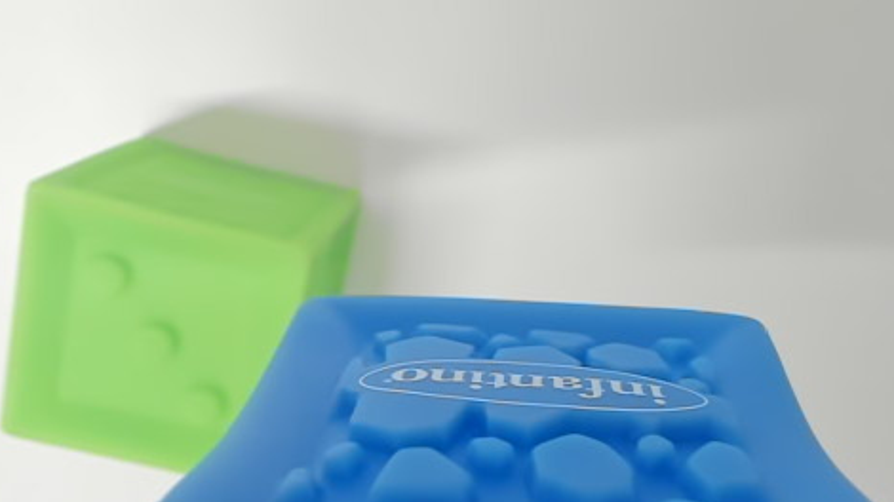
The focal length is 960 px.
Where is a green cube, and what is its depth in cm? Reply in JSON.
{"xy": [170, 259], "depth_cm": 18.7}
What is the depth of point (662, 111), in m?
0.23
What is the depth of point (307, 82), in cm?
22.8
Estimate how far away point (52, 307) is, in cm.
18.9
